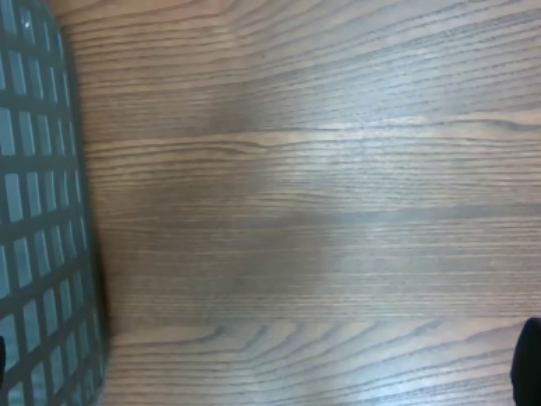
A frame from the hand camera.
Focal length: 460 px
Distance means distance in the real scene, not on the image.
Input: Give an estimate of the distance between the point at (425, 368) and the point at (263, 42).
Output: 29.5 centimeters
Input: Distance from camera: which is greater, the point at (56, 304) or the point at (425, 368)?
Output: the point at (425, 368)
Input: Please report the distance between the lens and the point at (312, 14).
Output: 35.5 centimeters
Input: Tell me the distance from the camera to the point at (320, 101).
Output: 36.2 centimeters
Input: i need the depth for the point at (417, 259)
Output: 37.2 centimeters
